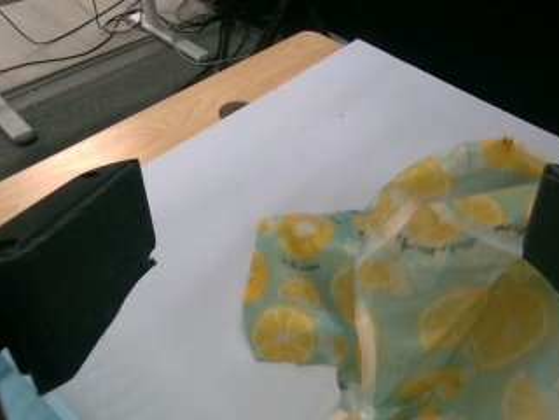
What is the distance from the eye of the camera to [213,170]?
0.399m

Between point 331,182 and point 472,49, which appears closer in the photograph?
point 331,182

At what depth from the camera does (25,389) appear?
0.265 metres

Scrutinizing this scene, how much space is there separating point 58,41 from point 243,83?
1.583m

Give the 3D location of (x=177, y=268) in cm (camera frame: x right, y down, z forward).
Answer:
(-8.5, 4.9, 32.6)

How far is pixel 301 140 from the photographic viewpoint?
440 millimetres

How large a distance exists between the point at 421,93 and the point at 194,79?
4.193 feet

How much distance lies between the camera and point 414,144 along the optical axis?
445mm

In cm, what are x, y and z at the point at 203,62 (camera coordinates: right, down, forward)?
(-32.6, -64.1, 167.7)

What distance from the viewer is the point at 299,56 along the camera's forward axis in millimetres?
601

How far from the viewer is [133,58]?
1.680 m

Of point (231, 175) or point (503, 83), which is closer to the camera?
point (231, 175)

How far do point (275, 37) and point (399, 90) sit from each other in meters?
1.203

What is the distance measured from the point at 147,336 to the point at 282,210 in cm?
15.9

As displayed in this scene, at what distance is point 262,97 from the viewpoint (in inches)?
19.43

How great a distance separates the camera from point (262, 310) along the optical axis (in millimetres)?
293

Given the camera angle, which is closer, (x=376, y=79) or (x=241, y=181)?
(x=241, y=181)

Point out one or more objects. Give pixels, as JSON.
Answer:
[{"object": "cloth", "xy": [430, 289]}]
